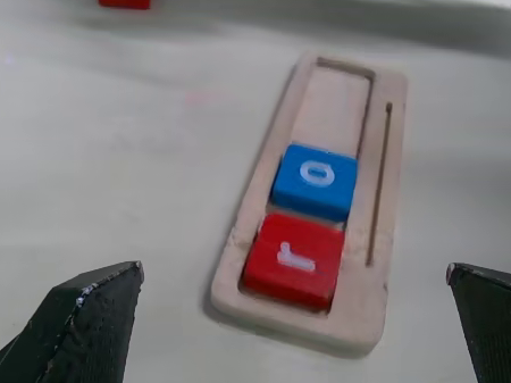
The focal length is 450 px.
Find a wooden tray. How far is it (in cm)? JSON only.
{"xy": [340, 107], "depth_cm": 23.3}
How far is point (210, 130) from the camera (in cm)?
21.2
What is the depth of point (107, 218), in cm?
17.3
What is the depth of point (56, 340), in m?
0.064
